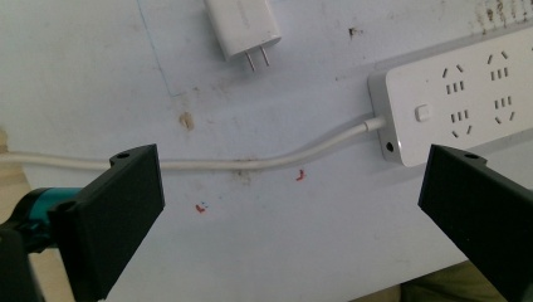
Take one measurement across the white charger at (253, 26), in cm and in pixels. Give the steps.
Actual span: about 4.5 cm
Edges: (218, 39), (274, 19)
Apparent span = sqrt((274 - 218)^2 + (39 - 19)^2) = 59 px
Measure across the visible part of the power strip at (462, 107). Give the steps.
Actual span: about 8.5 cm
Edges: (446, 52), (473, 145)
Apparent span = sqrt((473 - 446)^2 + (145 - 52)^2) = 97 px
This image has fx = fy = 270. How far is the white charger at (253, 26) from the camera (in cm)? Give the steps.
Depth = focal length * actual span / apparent span = 270 * 4.5 / 59 = 20.6 cm
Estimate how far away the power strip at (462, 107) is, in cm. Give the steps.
Depth = focal length * actual span / apparent span = 270 * 8.5 / 97 = 23.7 cm
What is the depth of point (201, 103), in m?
0.23
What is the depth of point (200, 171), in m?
0.24
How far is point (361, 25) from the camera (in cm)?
24.1
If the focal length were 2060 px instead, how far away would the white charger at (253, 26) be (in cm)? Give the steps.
Depth = focal length * actual span / apparent span = 2060 * 4.5 / 59 = 157.1 cm
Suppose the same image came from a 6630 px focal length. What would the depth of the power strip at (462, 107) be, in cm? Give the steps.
Depth = focal length * actual span / apparent span = 6630 * 8.5 / 97 = 581.0 cm
